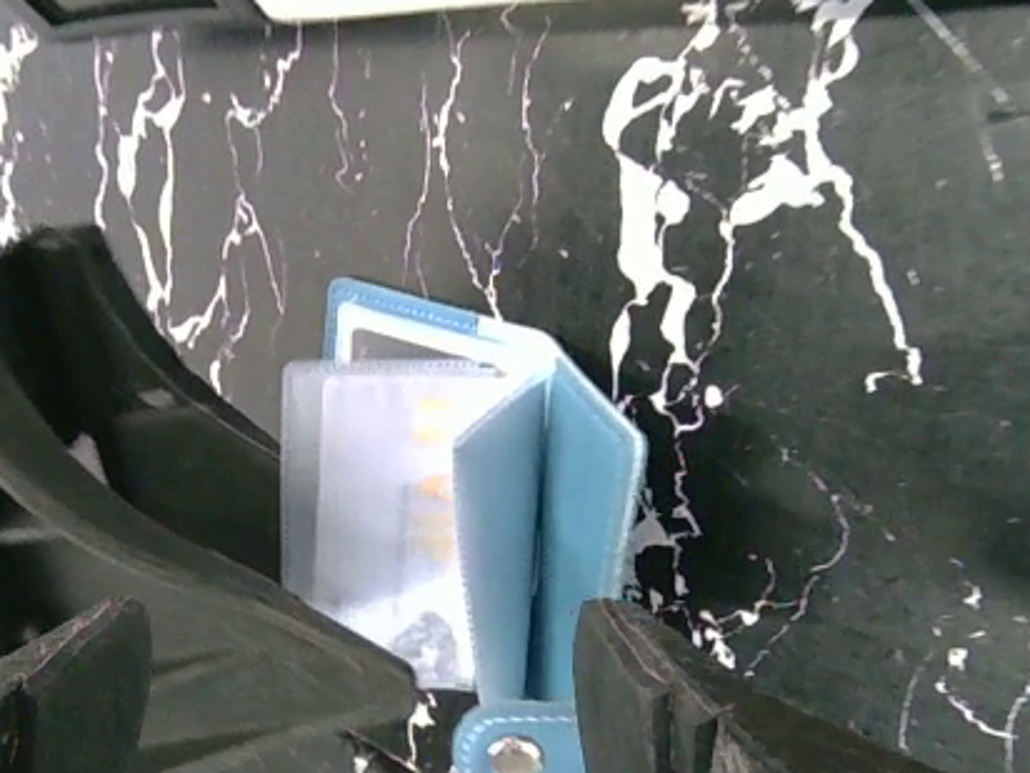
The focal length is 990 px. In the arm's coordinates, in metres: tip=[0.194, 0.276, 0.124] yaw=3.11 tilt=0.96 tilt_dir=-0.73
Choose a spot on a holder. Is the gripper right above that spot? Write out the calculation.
Holder: pixel (543, 534)
Where the gripper would land: (596, 525)
Gap right in the picture ≈ -0.024 m
Gap up in the picture ≈ -0.012 m
Picture right, in the arm's axes = (cos(yaw), sin(yaw)) = (cos(3.11), sin(3.11)) = (-1.000, 0.032)
Picture up, in the arm's axes = (-sin(yaw), cos(yaw)) = (-0.032, -1.000)
Move = gap right × picture right + gap up × picture up = -0.024 × (-1.000, 0.032) + (-0.012) × (-0.032, -1.000) = (0.024, 0.011) m
Goal = tip + move = (0.194, 0.276) + (0.024, 0.011) = (0.218, 0.287) m
Distance to move = √(0.024² + 0.011²) = 0.026 m
Lined up (within 0.02 m)? 0.026 ≥ 0.02, so no
